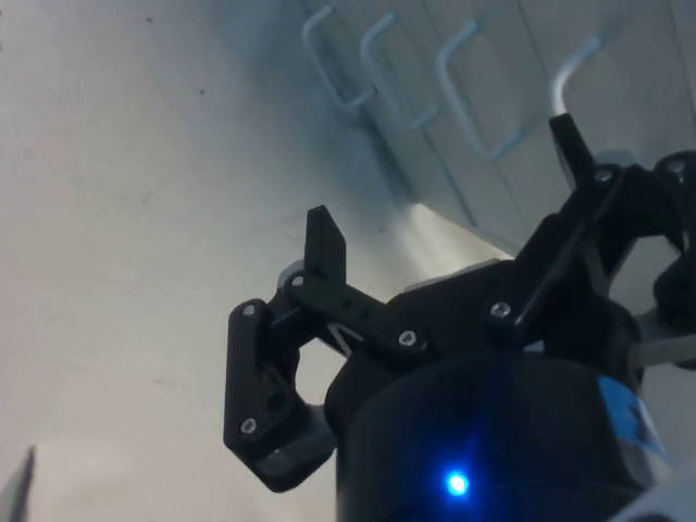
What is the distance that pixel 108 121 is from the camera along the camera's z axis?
455 millimetres

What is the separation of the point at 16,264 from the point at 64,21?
0.167m

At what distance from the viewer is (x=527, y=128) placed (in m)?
0.332

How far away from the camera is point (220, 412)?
0.589 metres

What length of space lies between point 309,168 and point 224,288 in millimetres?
121

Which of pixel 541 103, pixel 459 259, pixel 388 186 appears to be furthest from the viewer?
pixel 459 259

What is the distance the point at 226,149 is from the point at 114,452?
27.0cm

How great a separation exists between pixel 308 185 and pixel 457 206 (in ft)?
0.400

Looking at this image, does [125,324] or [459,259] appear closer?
[125,324]

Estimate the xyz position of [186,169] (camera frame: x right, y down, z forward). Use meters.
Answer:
(-0.121, -0.077, 0.492)

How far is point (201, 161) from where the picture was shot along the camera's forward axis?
0.495 metres

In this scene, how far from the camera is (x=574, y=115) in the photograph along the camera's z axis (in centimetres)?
29.1

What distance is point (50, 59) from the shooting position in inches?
16.80

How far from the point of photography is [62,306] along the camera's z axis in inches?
19.26

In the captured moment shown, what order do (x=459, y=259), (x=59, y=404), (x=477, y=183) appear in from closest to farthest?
(x=477, y=183) → (x=59, y=404) → (x=459, y=259)

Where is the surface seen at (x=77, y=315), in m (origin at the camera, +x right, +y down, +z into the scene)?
(-0.203, 0.032, 0.497)

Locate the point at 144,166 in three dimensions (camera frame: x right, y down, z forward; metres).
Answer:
(-0.148, -0.076, 0.477)

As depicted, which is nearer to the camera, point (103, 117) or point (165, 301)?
point (103, 117)

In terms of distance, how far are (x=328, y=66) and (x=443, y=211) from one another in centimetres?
15.0

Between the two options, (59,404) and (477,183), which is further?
(59,404)

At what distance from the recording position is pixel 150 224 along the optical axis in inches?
19.51

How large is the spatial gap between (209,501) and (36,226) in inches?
12.00

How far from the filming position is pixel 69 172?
1.498 feet
